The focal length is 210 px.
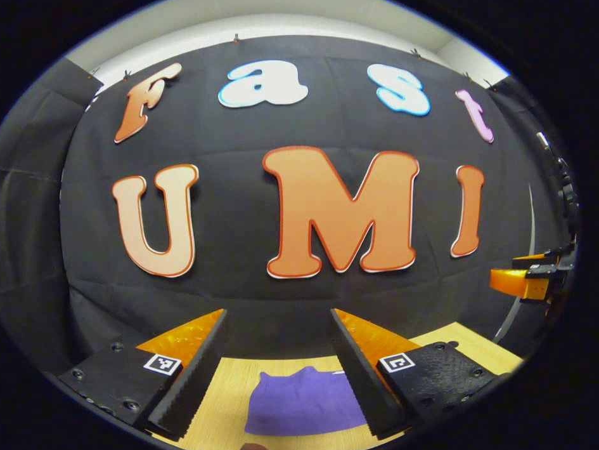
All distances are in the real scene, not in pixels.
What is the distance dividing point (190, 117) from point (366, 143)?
46.0 cm

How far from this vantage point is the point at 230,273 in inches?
17.79

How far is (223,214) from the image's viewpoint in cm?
43.3

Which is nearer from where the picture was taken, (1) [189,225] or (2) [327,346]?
(1) [189,225]

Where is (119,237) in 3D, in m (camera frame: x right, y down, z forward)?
(-0.522, 0.036, 0.417)

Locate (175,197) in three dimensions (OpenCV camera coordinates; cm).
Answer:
(-29.4, -7.7, 41.4)

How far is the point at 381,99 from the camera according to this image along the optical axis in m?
0.438

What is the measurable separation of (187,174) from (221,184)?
0.092 meters

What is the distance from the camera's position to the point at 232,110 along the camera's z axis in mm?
413

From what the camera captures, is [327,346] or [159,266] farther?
[327,346]

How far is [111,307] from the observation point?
416mm

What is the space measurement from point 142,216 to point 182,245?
154 mm

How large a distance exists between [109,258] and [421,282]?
3.125ft

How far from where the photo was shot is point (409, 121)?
44.7cm

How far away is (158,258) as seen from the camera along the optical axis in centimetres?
43.0

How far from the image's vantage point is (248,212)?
43.8 centimetres

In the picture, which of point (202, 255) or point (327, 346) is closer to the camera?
point (202, 255)

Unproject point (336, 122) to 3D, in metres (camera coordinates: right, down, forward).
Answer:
(0.097, -0.285, 0.434)

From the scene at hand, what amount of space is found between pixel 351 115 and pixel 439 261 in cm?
52.2

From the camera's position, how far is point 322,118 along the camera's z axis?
0.431 meters

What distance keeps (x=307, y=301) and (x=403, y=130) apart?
579 mm
